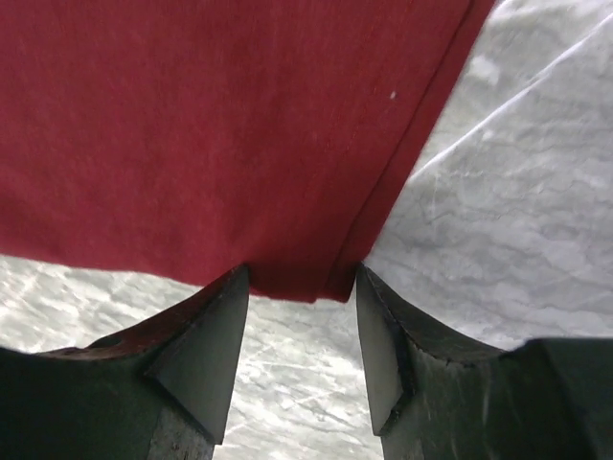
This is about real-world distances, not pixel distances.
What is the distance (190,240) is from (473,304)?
118mm

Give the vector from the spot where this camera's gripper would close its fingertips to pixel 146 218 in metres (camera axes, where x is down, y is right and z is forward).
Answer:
(-0.023, -0.067, 0.011)

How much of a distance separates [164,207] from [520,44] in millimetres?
135

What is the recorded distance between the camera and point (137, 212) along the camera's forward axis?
160 millimetres

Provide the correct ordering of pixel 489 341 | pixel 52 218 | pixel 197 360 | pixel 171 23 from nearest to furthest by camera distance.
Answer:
pixel 197 360 → pixel 171 23 → pixel 489 341 → pixel 52 218

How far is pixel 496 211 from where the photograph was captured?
4.86 inches

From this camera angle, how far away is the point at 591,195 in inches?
4.47

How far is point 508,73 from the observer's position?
4.00 inches

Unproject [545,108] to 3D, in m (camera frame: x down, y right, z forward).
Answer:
(-0.033, 0.064, 0.104)

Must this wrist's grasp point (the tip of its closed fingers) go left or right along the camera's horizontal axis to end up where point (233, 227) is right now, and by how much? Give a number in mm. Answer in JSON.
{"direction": "left", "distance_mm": 27}

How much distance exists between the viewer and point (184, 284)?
0.182 m

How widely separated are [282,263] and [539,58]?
0.108m

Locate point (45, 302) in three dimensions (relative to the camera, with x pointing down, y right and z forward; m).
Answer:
(0.044, -0.161, 0.223)

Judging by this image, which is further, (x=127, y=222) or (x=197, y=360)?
(x=127, y=222)

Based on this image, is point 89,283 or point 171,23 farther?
point 89,283

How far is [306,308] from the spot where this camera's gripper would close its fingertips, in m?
0.027

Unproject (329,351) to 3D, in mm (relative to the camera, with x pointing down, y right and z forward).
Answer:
(59, 8, 182)

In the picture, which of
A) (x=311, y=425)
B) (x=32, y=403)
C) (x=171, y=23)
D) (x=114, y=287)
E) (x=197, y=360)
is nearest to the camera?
(x=32, y=403)

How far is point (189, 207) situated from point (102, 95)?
1.96 inches

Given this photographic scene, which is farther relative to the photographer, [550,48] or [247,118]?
[247,118]

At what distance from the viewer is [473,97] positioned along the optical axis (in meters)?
0.107

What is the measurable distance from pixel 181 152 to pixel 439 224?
0.316 ft

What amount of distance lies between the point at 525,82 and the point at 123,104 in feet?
0.426

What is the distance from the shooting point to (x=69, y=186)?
16.1cm

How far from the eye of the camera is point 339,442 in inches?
8.89

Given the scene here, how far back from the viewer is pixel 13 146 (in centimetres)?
15.6

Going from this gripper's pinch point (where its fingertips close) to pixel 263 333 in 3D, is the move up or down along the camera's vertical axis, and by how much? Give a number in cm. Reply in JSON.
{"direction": "down", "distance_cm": 3.4}
